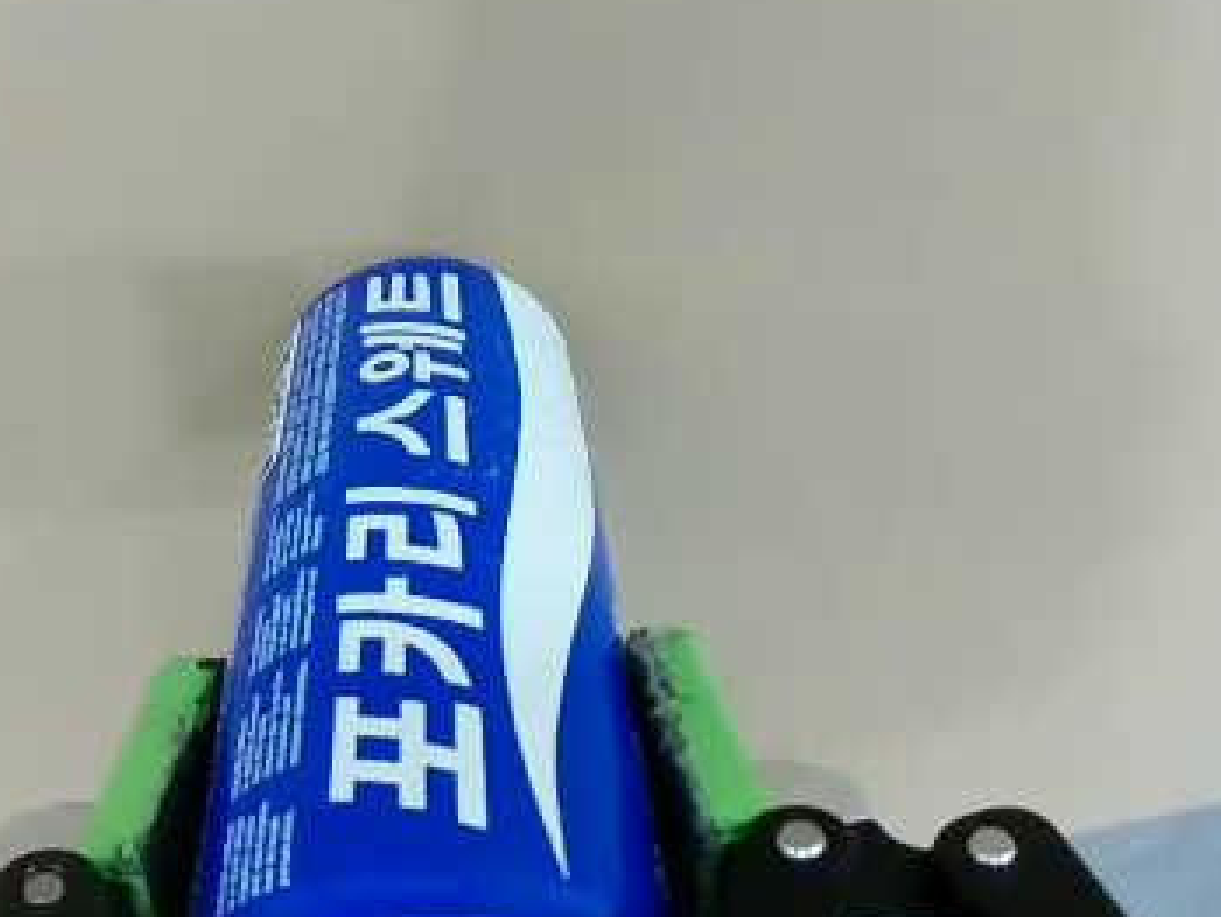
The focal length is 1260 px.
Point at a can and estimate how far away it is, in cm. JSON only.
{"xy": [432, 897], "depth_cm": 9.4}
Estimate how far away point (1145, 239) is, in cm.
22.2
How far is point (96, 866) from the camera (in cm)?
10.0
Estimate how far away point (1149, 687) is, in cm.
28.7
